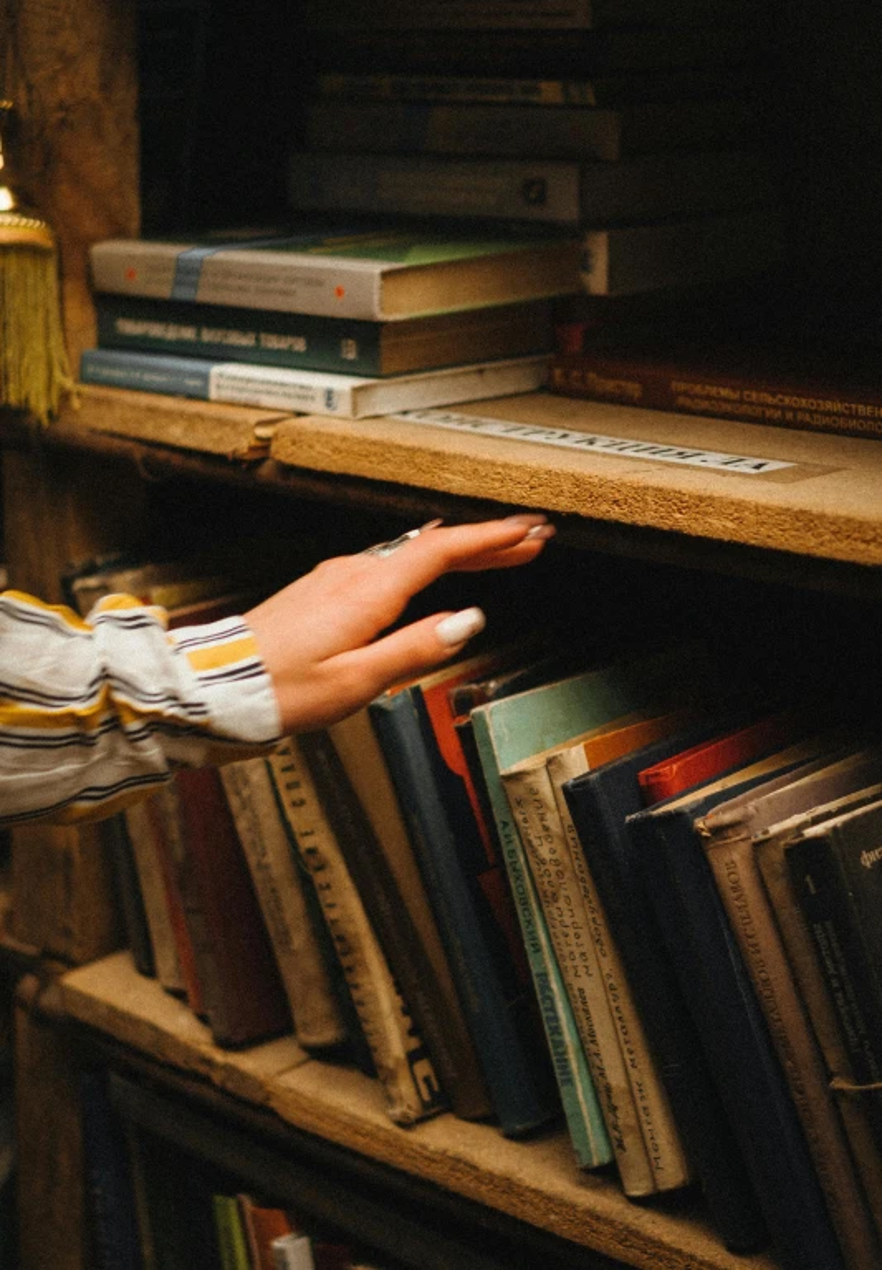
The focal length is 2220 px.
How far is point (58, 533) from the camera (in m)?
1.228
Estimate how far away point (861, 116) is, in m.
1.172
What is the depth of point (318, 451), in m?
1.031
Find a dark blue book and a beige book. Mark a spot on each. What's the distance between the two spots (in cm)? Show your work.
Dark blue book: at (664, 987), depth ≈ 94.2 cm
Beige book: at (594, 942), depth ≈ 96.7 cm
Difference across the image ≈ 3.2 cm
Depth difference = 96.7 - 94.2 = 2.5 cm
Distance = √(difference across the image² + depth difference²) = √(3.2² + 2.5²) = 4.1 cm
